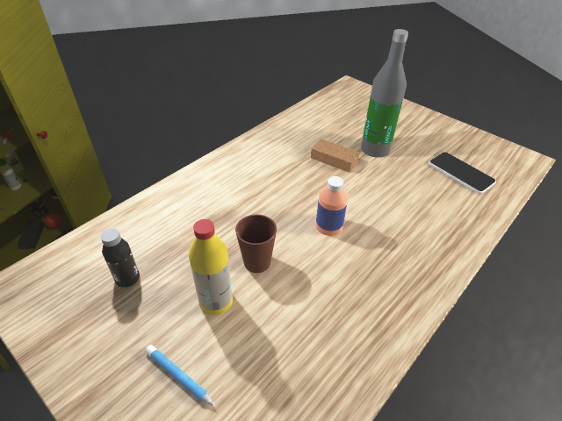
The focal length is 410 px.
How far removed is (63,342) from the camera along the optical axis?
674mm

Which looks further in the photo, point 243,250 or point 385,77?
point 385,77

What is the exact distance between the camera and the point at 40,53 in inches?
56.28

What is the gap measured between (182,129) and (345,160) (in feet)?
5.72

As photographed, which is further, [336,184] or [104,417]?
[336,184]

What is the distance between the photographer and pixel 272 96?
2820mm

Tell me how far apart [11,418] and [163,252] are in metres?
1.00

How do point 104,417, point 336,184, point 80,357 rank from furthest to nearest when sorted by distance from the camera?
point 336,184 > point 80,357 > point 104,417

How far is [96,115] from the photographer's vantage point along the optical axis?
260.4 centimetres

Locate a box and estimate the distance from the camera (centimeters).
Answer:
[335, 155], 99.9 centimeters

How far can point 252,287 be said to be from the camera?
0.76 meters

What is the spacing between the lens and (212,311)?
709mm

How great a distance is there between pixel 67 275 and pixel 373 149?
0.74 m

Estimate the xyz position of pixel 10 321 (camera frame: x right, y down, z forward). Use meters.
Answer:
(-0.462, 0.189, 0.699)

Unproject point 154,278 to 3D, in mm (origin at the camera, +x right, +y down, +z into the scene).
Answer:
(-238, 127, 768)

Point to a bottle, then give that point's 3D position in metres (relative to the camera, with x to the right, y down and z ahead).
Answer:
(332, 207), at (0.100, -0.006, 0.795)

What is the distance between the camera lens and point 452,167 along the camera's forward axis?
1010 mm

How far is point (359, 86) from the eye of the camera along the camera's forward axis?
1.31 meters

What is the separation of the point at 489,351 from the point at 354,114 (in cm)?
103.0
